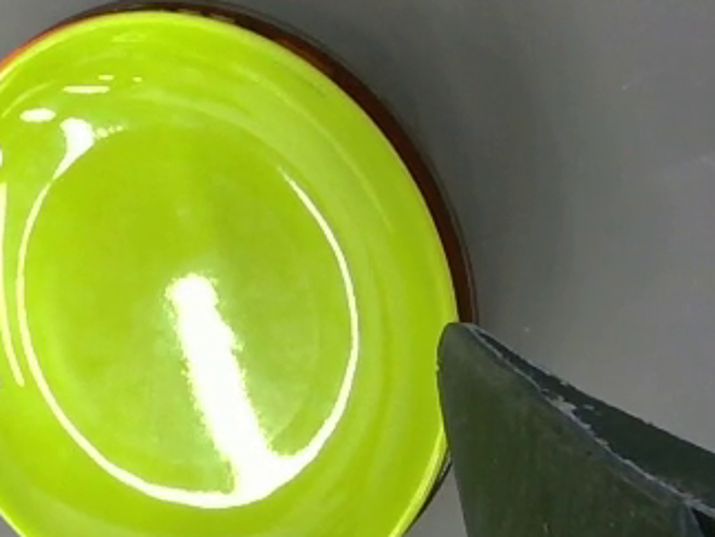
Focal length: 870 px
(1) How far away is the lime green plate located at x=190, y=248 from the hand's fingertips? Use centimetres. No need to be exact.
Solution: approx. 8 centimetres
